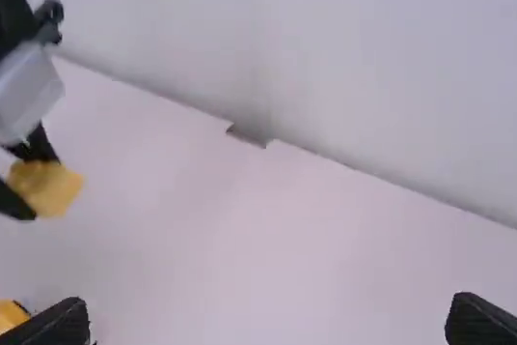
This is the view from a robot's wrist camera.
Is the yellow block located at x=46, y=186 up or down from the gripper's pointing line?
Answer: Down
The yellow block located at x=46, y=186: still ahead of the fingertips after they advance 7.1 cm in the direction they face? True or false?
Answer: True
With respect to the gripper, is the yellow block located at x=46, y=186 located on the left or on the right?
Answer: left
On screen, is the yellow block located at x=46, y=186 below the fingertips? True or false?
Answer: False
